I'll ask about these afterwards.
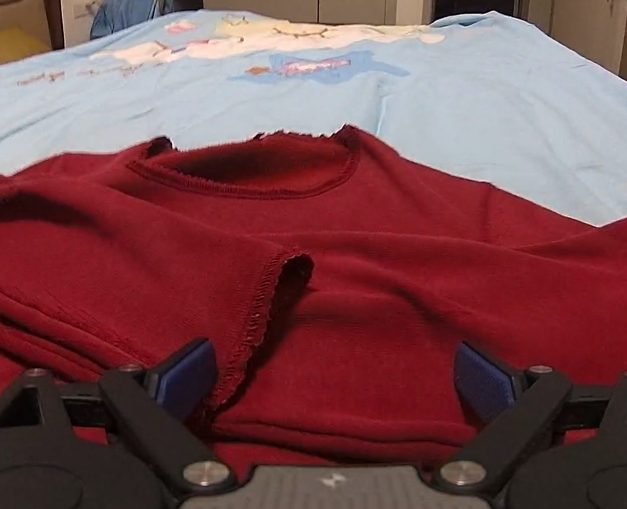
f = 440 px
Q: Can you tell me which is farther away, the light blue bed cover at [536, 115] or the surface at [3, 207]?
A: the light blue bed cover at [536, 115]
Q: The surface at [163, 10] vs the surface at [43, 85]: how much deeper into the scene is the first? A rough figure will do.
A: ~155 centimetres
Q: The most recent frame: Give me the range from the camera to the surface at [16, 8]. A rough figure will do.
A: ~148 centimetres
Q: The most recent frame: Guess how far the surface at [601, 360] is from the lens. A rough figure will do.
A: ~11 centimetres
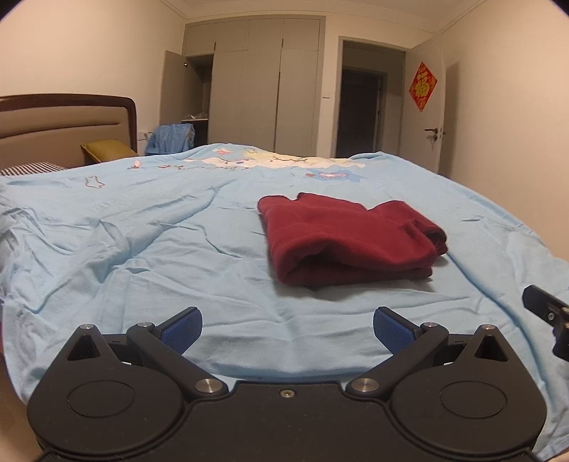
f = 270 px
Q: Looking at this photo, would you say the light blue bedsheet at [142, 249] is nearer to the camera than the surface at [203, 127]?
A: yes
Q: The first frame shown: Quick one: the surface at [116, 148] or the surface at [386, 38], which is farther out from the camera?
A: the surface at [386, 38]
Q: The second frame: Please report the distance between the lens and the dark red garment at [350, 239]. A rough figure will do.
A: ~27 centimetres
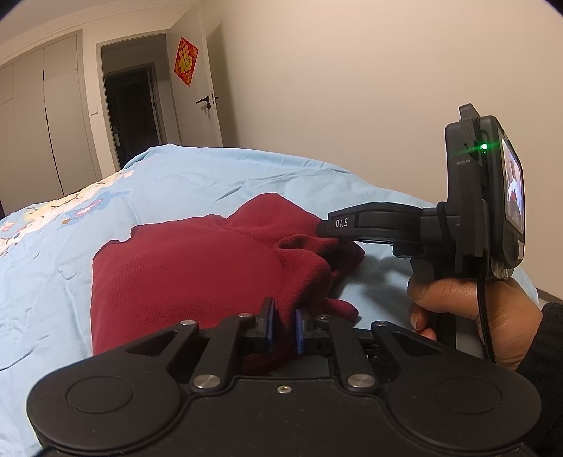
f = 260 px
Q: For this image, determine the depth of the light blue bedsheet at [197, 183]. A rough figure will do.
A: ~59 centimetres
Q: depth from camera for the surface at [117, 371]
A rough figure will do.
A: ~6 centimetres
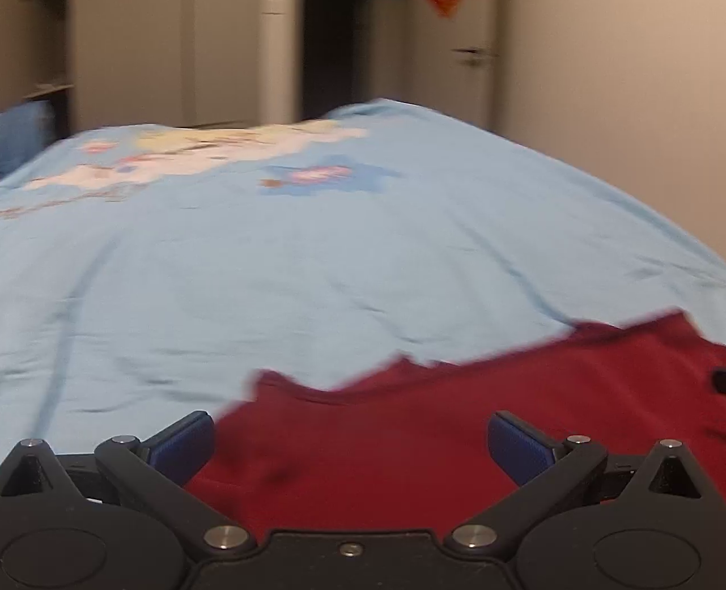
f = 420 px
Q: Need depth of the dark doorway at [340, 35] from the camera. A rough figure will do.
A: ~375 centimetres
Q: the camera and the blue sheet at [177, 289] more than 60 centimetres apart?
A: no
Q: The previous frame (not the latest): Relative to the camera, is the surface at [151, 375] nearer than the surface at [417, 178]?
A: yes
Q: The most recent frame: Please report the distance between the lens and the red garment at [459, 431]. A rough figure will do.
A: ~23 centimetres
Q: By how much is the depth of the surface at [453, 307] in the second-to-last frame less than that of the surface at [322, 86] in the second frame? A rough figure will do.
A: 254 centimetres
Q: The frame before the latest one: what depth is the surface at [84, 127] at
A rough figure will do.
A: ~194 centimetres
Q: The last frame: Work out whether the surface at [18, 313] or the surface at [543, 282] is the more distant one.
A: the surface at [543, 282]
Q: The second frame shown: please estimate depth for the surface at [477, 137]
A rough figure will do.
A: ~184 centimetres
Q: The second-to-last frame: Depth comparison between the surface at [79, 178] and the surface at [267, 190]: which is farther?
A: the surface at [79, 178]
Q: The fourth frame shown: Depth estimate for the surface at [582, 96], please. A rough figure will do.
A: ~173 centimetres
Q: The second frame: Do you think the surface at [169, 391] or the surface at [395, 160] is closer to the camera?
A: the surface at [169, 391]
